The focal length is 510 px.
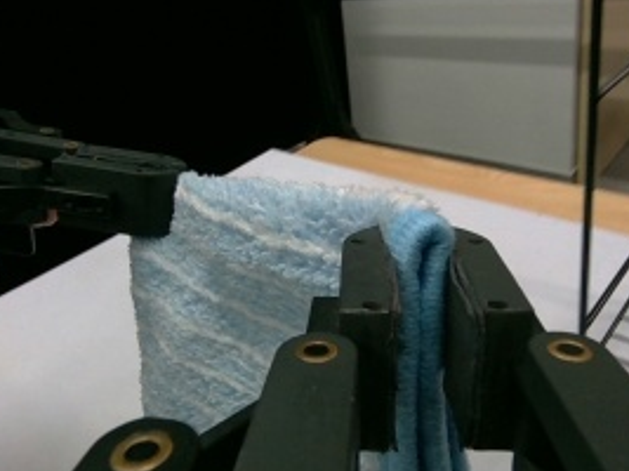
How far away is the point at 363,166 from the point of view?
67.6 centimetres

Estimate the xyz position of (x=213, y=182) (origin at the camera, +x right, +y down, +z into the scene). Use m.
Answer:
(-0.033, -0.018, 0.174)

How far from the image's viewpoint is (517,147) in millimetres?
1605

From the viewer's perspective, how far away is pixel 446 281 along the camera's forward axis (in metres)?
0.096

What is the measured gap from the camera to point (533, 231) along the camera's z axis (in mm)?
442

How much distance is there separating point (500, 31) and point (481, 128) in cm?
32.2

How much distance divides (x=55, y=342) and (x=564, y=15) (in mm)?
1398

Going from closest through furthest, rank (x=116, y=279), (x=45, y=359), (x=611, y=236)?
(x=611, y=236) → (x=45, y=359) → (x=116, y=279)

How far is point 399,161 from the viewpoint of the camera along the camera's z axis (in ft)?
2.171

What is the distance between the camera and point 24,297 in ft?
1.796

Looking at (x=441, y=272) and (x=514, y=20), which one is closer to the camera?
(x=441, y=272)

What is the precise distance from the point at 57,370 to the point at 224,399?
1.082ft

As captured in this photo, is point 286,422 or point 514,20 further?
point 514,20

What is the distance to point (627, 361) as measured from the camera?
1.009 ft

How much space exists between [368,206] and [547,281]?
0.313 m

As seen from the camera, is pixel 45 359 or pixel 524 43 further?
pixel 524 43

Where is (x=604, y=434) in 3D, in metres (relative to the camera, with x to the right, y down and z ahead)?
(0.031, 0.021, 0.052)

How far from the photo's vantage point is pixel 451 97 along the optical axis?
169.9 centimetres

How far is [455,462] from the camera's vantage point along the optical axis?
9.3 centimetres

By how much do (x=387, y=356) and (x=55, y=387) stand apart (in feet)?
1.370

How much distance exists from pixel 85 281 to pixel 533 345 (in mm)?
550

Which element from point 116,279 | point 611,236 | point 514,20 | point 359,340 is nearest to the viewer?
point 359,340

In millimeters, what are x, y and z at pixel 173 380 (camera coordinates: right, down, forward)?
(-48, 50, 181)
